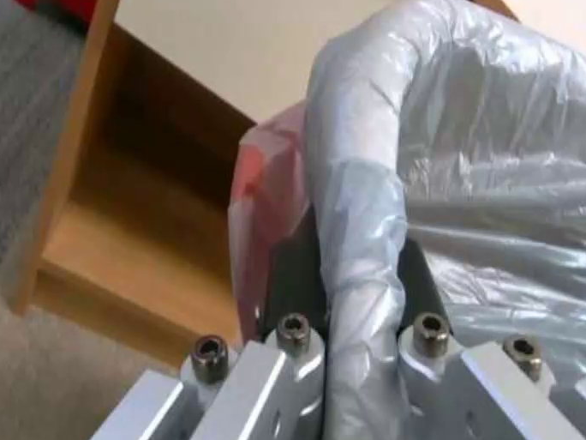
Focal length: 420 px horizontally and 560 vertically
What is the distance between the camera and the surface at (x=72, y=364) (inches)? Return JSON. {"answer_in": 17.5}
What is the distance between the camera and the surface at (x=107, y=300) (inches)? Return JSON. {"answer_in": 17.2}
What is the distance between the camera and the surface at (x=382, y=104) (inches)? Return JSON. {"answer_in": 5.1}
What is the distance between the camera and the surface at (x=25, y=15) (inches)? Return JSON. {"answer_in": 28.7}
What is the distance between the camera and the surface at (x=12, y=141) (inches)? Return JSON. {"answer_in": 22.2}
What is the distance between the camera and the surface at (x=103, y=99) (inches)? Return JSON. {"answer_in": 17.6}
